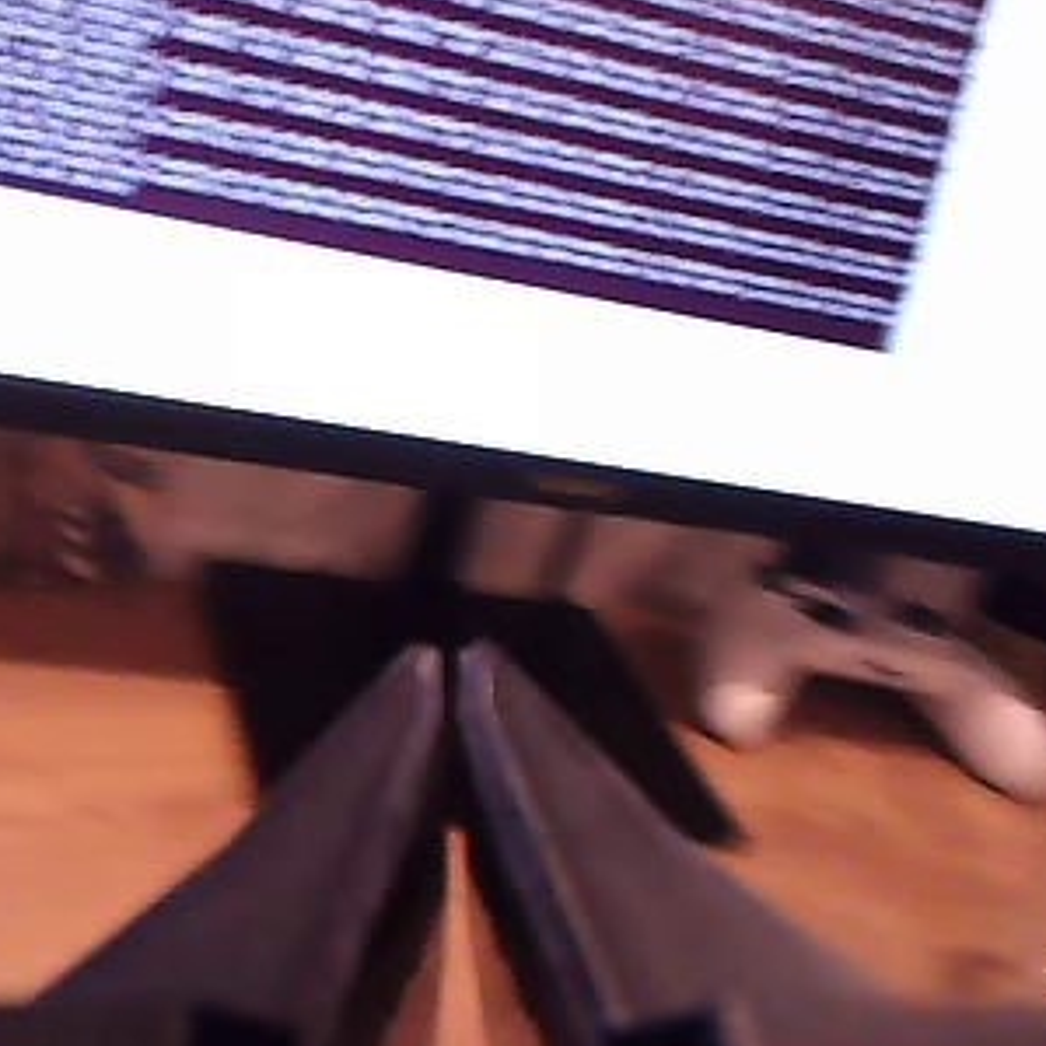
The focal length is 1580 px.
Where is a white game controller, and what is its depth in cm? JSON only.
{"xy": [785, 627], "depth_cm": 68.0}
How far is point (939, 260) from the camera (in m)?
0.571
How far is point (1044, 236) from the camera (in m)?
0.580
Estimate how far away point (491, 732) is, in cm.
11.3
